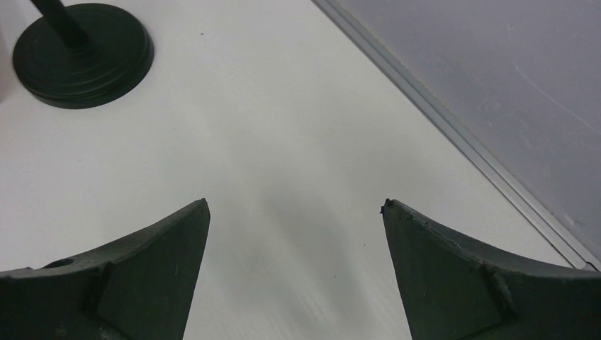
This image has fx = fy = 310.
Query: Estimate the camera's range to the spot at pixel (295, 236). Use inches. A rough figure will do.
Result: around 9 inches
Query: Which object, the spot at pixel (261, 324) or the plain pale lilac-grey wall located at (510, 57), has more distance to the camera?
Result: the plain pale lilac-grey wall located at (510, 57)
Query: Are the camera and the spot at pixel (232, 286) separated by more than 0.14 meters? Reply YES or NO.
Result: YES
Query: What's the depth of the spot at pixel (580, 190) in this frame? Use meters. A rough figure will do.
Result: around 0.25 meters
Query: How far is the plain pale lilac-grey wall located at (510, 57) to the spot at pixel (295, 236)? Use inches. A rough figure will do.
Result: around 9 inches
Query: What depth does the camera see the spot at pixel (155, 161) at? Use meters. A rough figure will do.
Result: around 0.24 meters
